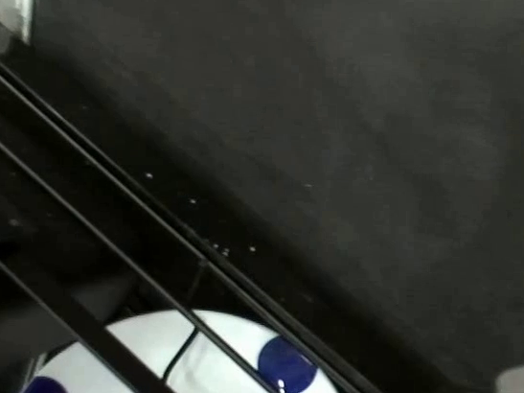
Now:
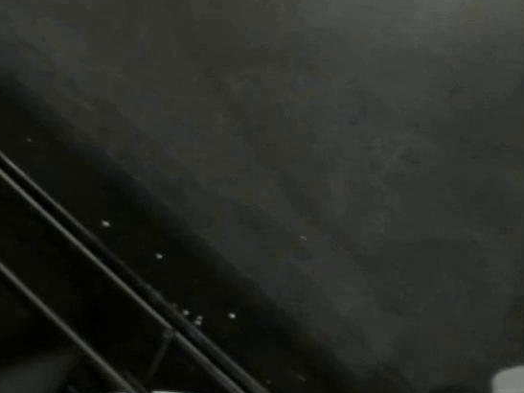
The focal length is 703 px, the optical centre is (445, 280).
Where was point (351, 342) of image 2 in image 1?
[349, 271]
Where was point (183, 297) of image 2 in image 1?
[212, 234]
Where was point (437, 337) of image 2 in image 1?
[417, 265]
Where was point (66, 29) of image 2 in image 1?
[108, 11]
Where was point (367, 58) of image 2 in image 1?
[355, 38]
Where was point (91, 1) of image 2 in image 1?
out of view
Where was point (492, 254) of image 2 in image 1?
[459, 197]
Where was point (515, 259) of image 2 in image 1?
[477, 200]
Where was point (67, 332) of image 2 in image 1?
[126, 260]
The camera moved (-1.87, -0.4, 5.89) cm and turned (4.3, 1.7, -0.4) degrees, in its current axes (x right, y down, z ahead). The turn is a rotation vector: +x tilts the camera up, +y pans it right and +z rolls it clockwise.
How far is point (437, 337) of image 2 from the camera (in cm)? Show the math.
Same point in image 1: (417, 265)
Lens distortion: small
Corrected for the turn = (417, 265) rotated by (-4.3, -1.7, 0.4) degrees = (396, 318)
Disparity in x = 396 − 437 = -41 px
Pixels from centre = 396 − 445 = -49 px
Depth = (focal length × move right − pixels from centre × move ahead) ÷ disparity = (703 × (-1.87) − (-49) × 5.89) ÷ (-41) = (-1314.61 − (-288.61)) ÷ (-41) = -1026 ÷ (-41) = 25.0 cm
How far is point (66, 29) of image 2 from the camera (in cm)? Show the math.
Same point in image 1: (108, 11)
Lens distortion: small
Corrected for the turn = (108, 11) rotated by (-4.3, -1.7, 0.4) degrees = (93, 64)
Disparity in y = 64 − 29 = 35 px
Pixels from centre = 64 − 280 = -216 px
Depth = (focal length × move down − pixels from centre × move ahead) ÷ disparity = (703 × (-0.4) − (-216) × 5.89) ÷ 35 = (-281.2 − (-1272.24)) ÷ 35 = 991.04 ÷ 35 = 28.3 cm
